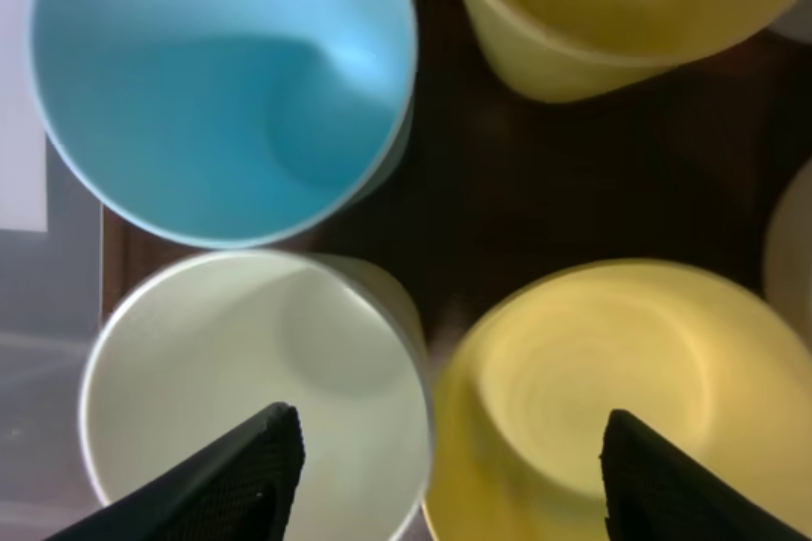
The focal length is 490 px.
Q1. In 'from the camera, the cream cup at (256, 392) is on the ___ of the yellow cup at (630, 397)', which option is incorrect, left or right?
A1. right

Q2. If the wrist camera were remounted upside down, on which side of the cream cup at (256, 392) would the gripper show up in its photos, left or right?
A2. left

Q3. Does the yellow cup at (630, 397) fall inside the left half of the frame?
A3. no

